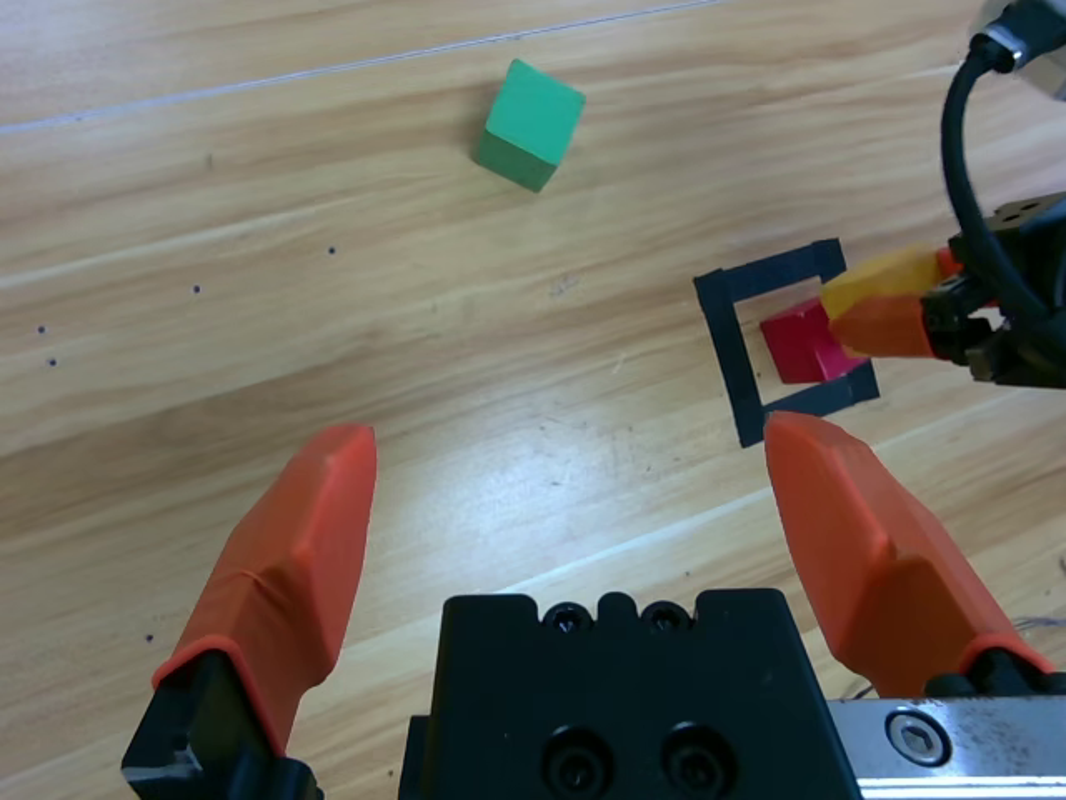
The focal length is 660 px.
Can I get the width of the green cube, in inches? Reply in plain English. The span of the green cube from edge to edge is 1.6 inches.
i need the depth for the green cube
I need it in inches. Reply in plain English. In camera coordinates, the green cube has a depth of 12.4 inches.
